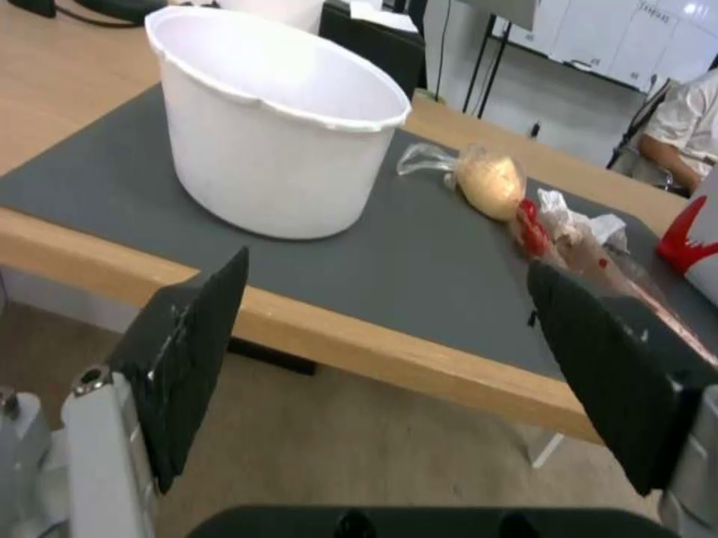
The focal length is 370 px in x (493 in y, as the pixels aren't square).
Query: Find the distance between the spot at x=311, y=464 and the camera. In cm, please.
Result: ~103.9 cm
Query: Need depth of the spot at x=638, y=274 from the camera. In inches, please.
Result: ~17.8 in
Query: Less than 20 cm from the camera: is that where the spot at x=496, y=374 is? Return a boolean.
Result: false
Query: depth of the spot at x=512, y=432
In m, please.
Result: ~1.318 m
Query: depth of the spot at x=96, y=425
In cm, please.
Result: ~6.6 cm
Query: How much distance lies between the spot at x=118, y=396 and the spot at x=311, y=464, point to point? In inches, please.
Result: ~41.3 in
